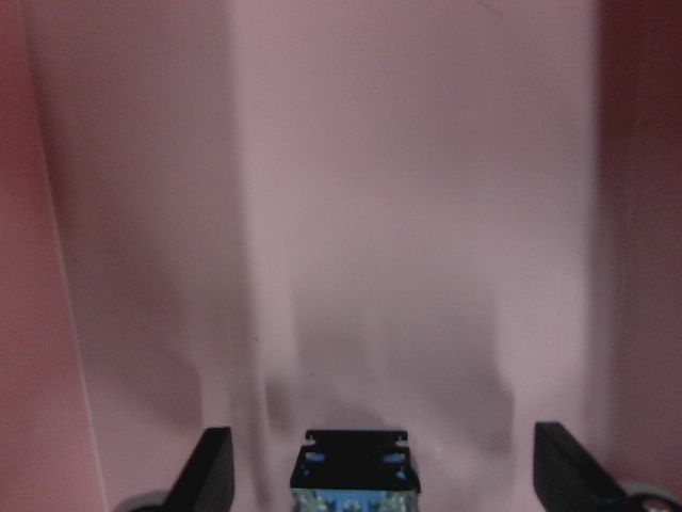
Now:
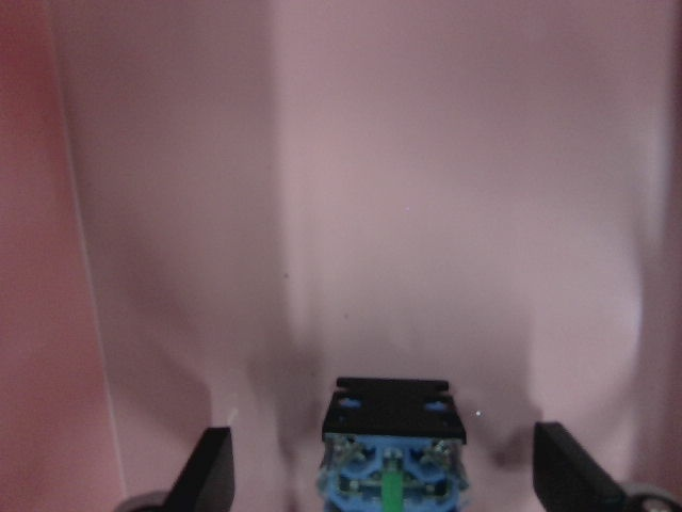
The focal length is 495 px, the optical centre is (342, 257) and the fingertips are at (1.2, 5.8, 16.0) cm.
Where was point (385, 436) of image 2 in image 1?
[344, 490]
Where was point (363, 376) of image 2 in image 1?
[330, 428]
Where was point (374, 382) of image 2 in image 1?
[340, 434]
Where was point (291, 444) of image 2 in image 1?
[266, 488]
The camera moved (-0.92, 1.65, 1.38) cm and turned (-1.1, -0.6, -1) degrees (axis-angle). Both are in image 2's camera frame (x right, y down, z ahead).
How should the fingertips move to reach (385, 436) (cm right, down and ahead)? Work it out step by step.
Same point in image 1: (344, 490)
Lens distortion: small
Corrected for the turn = (344, 490) rotated by (1.1, 0.6, 1) degrees = (345, 479)
Parallax in y = 479 - 436 = 43 px
Pixels from centre = 479 - 257 = 222 px
Depth = (focal length * move down - pixels from centre * move ahead) / parallax = (495 * 1.65 - 222 * 1.38) / 43 = (816.75 - 306.36) / 43 = 510.39 / 43 = 11.9 cm
Right of the camera = (x - centre x) * depth / focal length = (385 - 342) * 11.9 / 495 = 1.0 cm
Down from the camera = (y - centre y) * depth / focal length = (436 - 257) * 11.9 / 495 = 4.3 cm
Offset = (right, down, depth) - fingertips = (1.0, 4.3, 11.9) - (1.2, 5.8, 16.0) = (-0.2, -1.5, -4.1) cm
Between the fingers? no
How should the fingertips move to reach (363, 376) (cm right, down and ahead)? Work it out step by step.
Same point in image 1: (330, 428)
Lens distortion: small
Corrected for the turn = (330, 428) rotated by (1.1, 0.6, 1) degrees = (332, 417)
Parallax in y = 417 - 376 = 41 px
Pixels from centre = 417 - 257 = 160 px
Depth = (focal length * move down - pixels from centre * move ahead) / parallax = (495 * 1.65 - 160 * 1.38) / 41 = (816.75 - 220.8) / 41 = 595.95 / 41 = 14.5 cm
Right of the camera = (x - centre x) * depth / focal length = (363 - 342) * 14.5 / 495 = 0.6 cm
Down from the camera = (y - centre y) * depth / focal length = (376 - 257) * 14.5 / 495 = 3.5 cm
Offset = (right, down, depth) - fingertips = (0.6, 3.5, 14.5) - (1.2, 5.8, 16.0) = (-0.6, -2.3, -1.5) cm
Between the fingers? no
